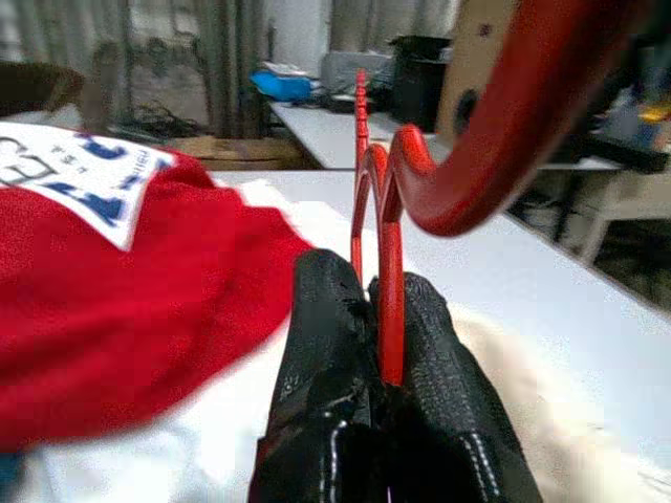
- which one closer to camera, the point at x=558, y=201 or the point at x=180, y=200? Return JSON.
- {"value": "point at x=180, y=200"}
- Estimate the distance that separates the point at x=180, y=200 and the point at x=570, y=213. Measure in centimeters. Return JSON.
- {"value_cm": 100.8}
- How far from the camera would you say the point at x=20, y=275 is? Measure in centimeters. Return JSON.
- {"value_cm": 20.0}
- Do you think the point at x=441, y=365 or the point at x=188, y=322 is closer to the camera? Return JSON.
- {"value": "point at x=441, y=365"}
